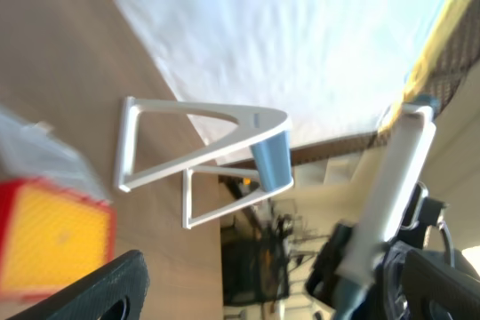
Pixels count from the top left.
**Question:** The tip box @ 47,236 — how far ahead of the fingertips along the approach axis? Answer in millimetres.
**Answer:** 98 millimetres

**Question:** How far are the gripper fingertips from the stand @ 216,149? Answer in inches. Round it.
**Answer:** 14 inches

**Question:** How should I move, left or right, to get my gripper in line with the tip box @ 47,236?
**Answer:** Left

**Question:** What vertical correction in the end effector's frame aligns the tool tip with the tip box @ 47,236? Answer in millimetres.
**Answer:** Down 83 millimetres

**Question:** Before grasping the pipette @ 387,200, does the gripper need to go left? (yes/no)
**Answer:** No

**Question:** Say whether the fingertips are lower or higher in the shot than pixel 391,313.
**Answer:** Higher

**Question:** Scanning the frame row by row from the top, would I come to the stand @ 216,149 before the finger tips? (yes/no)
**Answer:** Yes

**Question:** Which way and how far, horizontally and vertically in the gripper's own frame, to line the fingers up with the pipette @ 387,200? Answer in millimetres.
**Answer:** Right 94 millimetres, down 68 millimetres

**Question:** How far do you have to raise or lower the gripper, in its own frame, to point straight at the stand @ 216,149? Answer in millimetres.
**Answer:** Down 109 millimetres

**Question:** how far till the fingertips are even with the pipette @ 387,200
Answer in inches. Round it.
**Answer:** 6 inches

